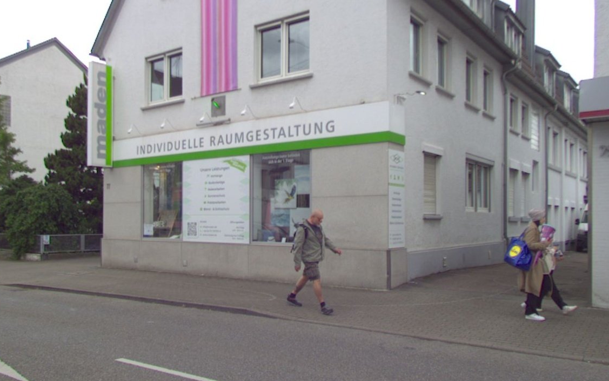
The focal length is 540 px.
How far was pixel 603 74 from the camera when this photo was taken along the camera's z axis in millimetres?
9410

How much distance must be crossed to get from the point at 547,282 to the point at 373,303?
2.79 m

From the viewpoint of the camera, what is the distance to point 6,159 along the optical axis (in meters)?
26.0

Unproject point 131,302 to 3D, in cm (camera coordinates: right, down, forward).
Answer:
(-344, 217, 1036)

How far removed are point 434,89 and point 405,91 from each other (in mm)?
1816

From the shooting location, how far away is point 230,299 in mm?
10294

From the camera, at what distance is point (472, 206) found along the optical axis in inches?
660

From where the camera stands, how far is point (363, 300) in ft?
33.1

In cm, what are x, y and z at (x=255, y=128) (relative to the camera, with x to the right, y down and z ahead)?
(-122, -148, 1316)

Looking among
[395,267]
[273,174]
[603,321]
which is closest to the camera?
[603,321]

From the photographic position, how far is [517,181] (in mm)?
20511

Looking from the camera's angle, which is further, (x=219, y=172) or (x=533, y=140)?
(x=533, y=140)

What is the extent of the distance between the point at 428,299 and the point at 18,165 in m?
23.4

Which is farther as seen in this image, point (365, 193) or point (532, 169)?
point (532, 169)

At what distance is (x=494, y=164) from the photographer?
18.0 metres

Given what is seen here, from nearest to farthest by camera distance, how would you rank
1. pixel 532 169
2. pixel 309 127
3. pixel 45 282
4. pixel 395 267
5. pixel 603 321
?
pixel 603 321
pixel 395 267
pixel 309 127
pixel 45 282
pixel 532 169

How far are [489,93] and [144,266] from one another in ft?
39.5

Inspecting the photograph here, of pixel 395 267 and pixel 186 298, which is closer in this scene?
pixel 186 298

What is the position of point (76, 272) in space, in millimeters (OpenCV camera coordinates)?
(-6847, 2389, 15489)

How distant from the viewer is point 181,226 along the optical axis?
1622 cm

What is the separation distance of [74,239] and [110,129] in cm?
600

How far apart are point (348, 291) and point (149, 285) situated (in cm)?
475

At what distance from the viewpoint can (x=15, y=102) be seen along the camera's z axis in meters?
31.3
